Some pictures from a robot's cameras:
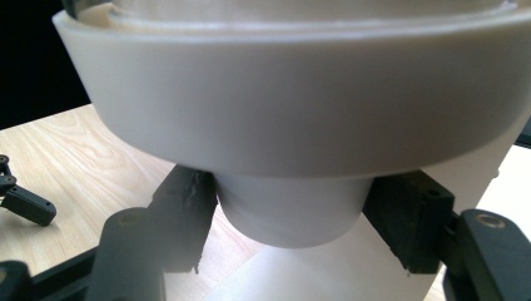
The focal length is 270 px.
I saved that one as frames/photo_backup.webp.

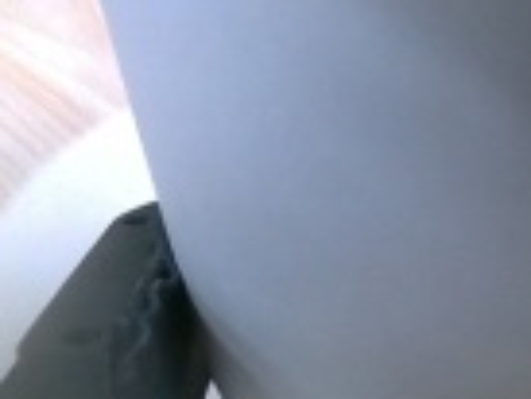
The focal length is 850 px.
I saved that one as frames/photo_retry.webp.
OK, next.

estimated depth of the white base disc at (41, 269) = 14.1 centimeters
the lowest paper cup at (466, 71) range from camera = 4.5 centimeters
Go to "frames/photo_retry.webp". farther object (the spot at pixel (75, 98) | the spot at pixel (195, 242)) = the spot at pixel (75, 98)
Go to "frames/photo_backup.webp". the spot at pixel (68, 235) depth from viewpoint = 24.3 centimeters
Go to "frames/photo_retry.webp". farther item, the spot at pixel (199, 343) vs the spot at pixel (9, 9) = the spot at pixel (9, 9)
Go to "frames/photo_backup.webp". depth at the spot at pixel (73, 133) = 40.3 centimeters
